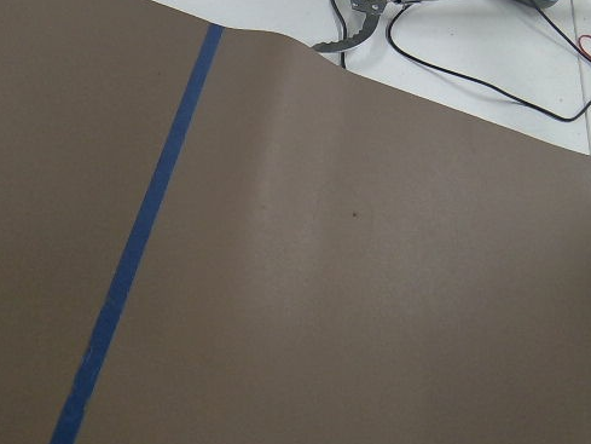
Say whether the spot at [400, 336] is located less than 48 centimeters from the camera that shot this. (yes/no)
Yes
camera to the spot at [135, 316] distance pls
About 28.7 centimeters
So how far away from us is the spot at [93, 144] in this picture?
About 32.2 centimeters
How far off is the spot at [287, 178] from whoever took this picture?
About 35.1 centimeters
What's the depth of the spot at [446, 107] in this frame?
About 42.1 centimeters
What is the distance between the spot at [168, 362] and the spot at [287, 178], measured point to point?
About 13.3 centimeters
